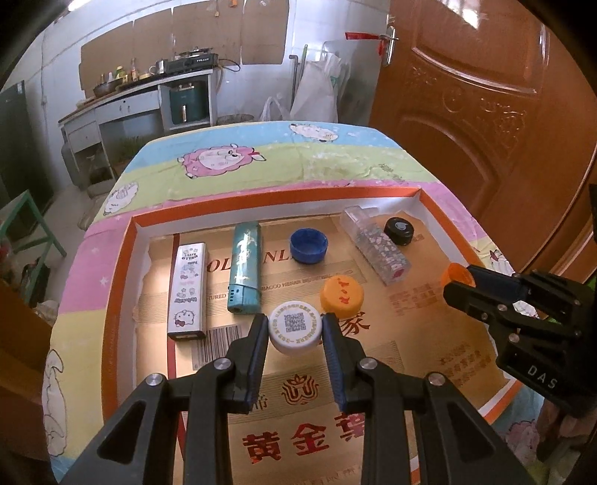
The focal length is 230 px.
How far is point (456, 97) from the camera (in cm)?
39.6
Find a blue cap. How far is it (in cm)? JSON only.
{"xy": [309, 246], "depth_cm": 18.6}
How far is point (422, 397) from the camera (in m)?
0.062
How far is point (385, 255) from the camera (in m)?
0.167
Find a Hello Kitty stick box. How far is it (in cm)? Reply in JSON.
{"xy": [187, 291], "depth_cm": 14.4}
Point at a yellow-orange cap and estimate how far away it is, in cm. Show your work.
Position in the image: (341, 294)
Opposite edges: (322, 286), (361, 306)
Apparent size = √((361 - 322)² + (306 - 286)²) = 44 px
Real size ≈ 3.0 cm
Distance from the camera = focal length · real size / apparent size = 230 · 3.0 / 44 = 15.7 cm
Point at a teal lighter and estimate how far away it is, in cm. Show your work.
Position in the image: (244, 269)
Opposite edges: (230, 268), (260, 268)
Apparent size = 260 - 230 = 30 px
Real size ≈ 2.2 cm
Distance from the camera = focal length · real size / apparent size = 230 · 2.2 / 30 = 16.9 cm
